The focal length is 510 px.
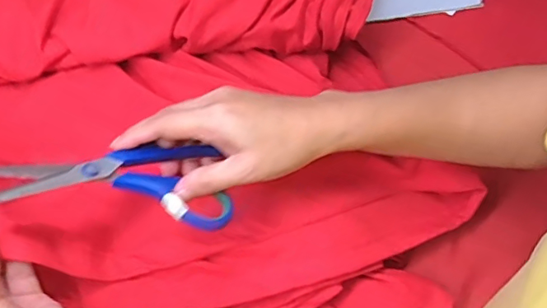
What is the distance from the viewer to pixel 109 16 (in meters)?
0.468

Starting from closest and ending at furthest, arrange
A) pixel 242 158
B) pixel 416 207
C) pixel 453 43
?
pixel 242 158, pixel 416 207, pixel 453 43

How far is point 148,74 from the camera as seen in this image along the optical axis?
473 millimetres

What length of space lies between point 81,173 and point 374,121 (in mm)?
202

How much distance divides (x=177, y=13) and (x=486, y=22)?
0.360m

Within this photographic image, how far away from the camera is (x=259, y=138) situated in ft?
1.120

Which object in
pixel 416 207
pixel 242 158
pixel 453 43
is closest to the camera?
pixel 242 158

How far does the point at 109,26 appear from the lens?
0.468 metres

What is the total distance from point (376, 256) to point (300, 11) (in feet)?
0.747

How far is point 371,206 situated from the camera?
1.426 ft

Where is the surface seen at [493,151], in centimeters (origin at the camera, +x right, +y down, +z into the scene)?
(17.3, -0.2, 39.3)

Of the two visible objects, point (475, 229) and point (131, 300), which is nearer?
point (131, 300)

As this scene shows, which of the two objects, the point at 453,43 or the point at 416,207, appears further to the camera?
the point at 453,43

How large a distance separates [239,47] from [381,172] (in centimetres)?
18.5

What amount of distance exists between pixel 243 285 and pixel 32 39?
0.288 m

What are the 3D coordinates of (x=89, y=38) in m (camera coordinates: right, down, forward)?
(-0.165, -0.104, 0.470)

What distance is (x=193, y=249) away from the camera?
41.7 cm

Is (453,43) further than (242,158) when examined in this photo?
Yes

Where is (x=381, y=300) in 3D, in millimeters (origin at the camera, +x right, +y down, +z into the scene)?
(93, 126, 434)

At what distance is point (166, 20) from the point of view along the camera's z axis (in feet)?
1.522

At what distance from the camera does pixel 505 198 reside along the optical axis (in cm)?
47.7

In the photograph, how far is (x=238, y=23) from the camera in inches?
18.23

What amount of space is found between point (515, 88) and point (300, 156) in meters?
0.174
